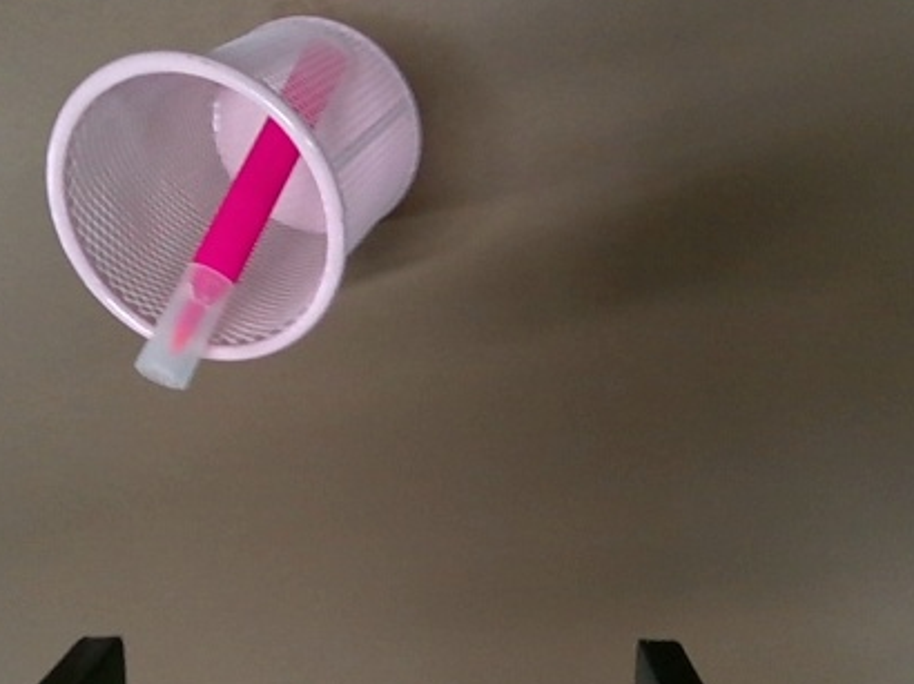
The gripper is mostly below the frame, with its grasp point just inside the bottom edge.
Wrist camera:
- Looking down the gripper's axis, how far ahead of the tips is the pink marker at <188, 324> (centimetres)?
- 8.9 centimetres
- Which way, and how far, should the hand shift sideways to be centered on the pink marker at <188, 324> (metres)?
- 0.062 metres to the left
